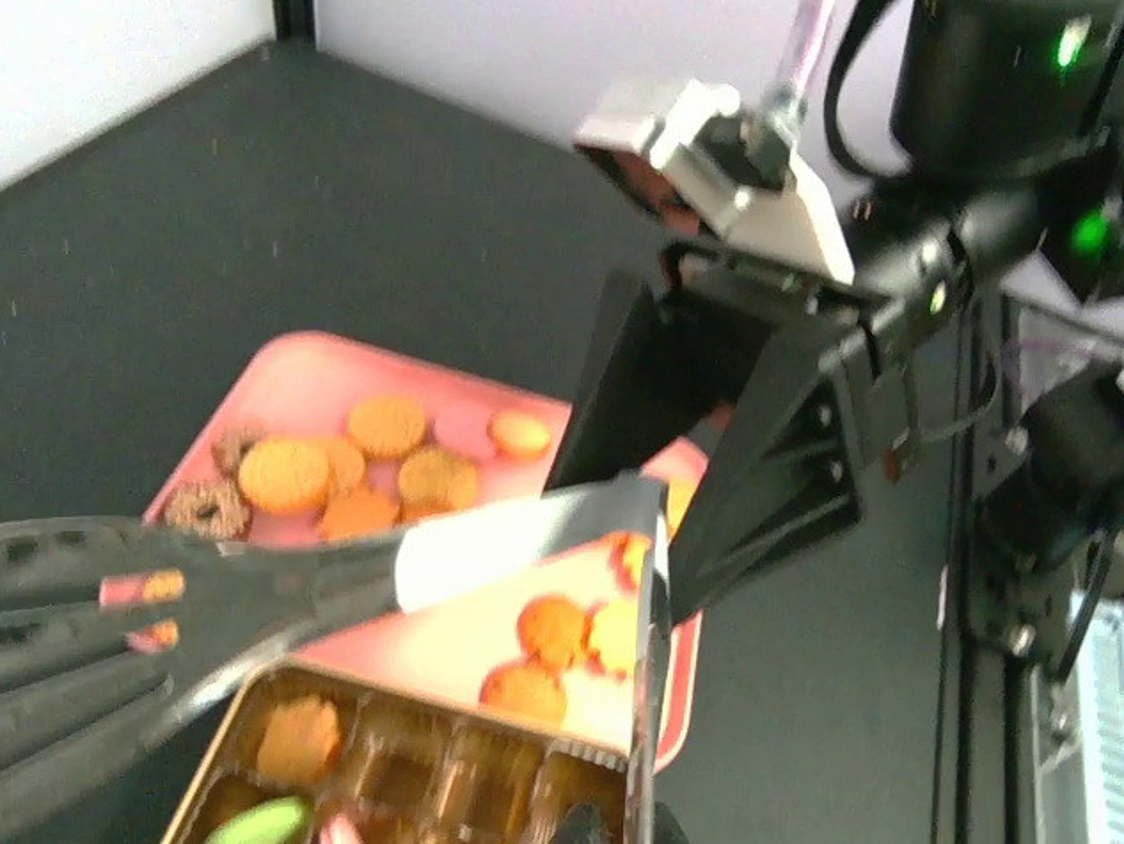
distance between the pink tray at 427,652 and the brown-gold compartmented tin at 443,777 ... 6.7 cm
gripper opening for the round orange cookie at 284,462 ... 4.8 cm
